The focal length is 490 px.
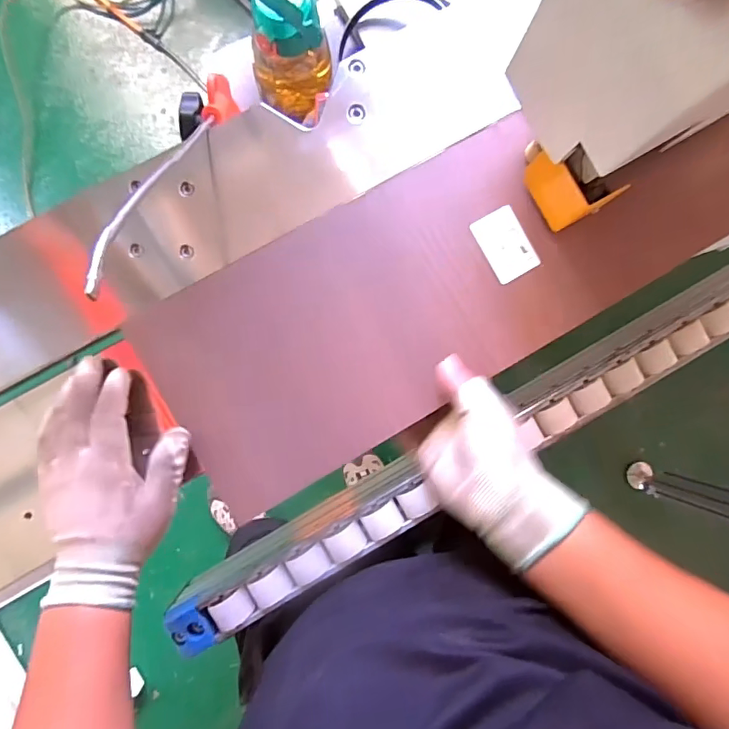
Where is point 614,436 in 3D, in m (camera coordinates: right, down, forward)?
(0.811, 0.234, 1.539)

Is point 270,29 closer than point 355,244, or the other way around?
point 355,244

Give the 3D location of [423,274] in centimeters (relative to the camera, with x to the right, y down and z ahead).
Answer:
(5.3, -7.9, 42.8)

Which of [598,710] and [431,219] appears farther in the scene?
[431,219]

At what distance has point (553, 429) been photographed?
0.456m

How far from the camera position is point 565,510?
33.8 centimetres

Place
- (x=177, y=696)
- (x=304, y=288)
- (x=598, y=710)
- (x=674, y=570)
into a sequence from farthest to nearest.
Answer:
(x=177, y=696)
(x=304, y=288)
(x=674, y=570)
(x=598, y=710)

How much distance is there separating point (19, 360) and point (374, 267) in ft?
1.071

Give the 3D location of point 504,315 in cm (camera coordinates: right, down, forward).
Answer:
(12.6, -4.4, 43.2)

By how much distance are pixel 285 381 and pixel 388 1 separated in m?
0.718

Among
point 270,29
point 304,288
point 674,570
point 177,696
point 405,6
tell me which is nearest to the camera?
point 674,570

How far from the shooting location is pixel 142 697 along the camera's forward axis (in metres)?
1.305

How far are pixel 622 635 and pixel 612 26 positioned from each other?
0.381 m

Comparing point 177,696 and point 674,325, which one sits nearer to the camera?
point 674,325

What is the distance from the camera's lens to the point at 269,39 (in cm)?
63.3

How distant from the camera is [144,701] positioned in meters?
1.310

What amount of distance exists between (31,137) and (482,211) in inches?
55.28

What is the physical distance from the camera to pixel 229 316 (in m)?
0.419

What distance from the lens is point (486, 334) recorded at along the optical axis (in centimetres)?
43.0

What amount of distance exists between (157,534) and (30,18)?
164.2 cm

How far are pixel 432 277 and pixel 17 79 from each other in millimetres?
1459

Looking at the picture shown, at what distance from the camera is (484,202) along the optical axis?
431mm

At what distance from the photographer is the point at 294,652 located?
355 millimetres
